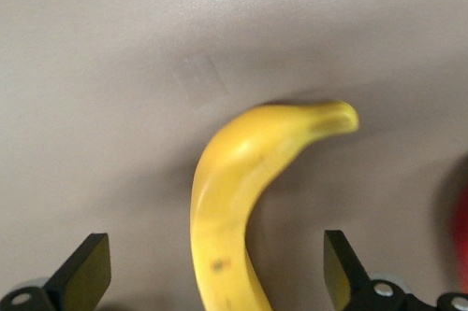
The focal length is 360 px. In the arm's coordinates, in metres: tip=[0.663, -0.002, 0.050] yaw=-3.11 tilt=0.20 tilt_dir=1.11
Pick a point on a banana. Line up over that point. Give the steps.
Banana: pixel (235, 211)
Where the gripper would land: (226, 209)
Gap right in the image: about 0.004 m
Gap up in the image: about -0.002 m
Image right, in the arm's axes = (cos(yaw), sin(yaw)) = (cos(-3.11), sin(-3.11)) = (-1.000, -0.032)
Image up, in the arm's axes = (-sin(yaw), cos(yaw)) = (0.032, -1.000)
Move = gap right * image right + gap up * image up = 0.004 * (-1.000, -0.032) + (-0.002) * (0.032, -1.000) = (-0.004, 0.002) m
Target = tip + move = (0.663, -0.002) + (-0.004, 0.002) = (0.659, 0.000) m
Distance to move = sqrt((-0.004)^2 + 0.002^2) = 0.004 m
Already lined up (within 0.02 m)? 0.004 < 0.02, so yes
